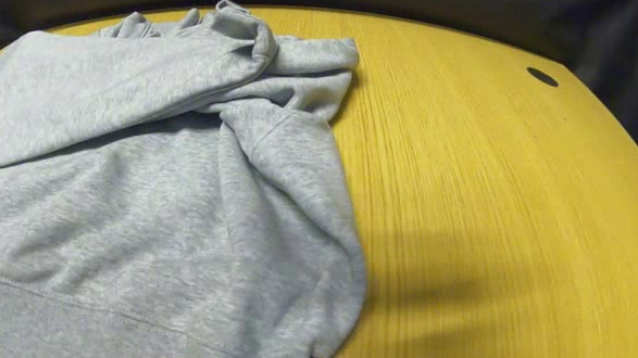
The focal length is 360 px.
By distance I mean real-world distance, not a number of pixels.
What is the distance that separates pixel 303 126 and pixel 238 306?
5.06 inches

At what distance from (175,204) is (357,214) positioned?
0.337ft

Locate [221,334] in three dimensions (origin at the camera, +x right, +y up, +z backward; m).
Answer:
(-0.039, -0.073, -0.127)

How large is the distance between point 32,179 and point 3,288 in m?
0.09

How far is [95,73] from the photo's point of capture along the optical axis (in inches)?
9.13

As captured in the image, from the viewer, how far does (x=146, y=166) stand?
0.20 metres

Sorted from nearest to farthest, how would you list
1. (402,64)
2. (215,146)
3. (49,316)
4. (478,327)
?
(49,316)
(478,327)
(215,146)
(402,64)

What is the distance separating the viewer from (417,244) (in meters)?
0.19

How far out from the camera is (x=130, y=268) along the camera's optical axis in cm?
14.9

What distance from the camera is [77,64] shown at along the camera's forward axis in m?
0.23

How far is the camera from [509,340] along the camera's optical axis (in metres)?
0.15

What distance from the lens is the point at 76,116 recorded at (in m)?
0.20

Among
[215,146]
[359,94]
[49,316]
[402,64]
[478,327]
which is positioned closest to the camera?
[49,316]

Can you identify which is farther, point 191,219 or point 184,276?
point 191,219

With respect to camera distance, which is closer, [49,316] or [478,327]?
[49,316]

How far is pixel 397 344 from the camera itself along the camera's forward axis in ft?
0.47

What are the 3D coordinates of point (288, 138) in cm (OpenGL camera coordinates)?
(-1.7, 2.7, -20.5)

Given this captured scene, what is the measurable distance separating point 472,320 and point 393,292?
4.7 cm

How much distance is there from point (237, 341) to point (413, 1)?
59.6 cm

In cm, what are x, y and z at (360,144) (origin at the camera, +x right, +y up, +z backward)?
(3.0, 2.8, -24.8)

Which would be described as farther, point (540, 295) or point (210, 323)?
point (540, 295)

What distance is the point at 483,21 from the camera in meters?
0.51

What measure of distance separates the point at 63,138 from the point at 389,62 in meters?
0.33
